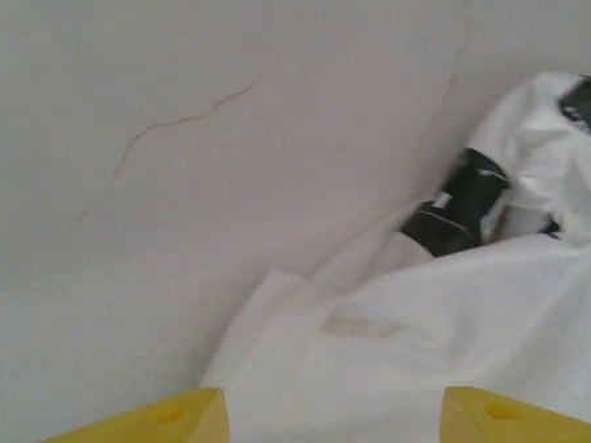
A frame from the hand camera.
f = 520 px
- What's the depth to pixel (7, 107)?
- Roughly 0.269 m
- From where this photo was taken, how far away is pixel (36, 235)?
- Roughly 0.256 m
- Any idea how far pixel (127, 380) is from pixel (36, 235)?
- Roughly 0.082 m
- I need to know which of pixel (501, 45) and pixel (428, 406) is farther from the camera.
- Pixel (501, 45)
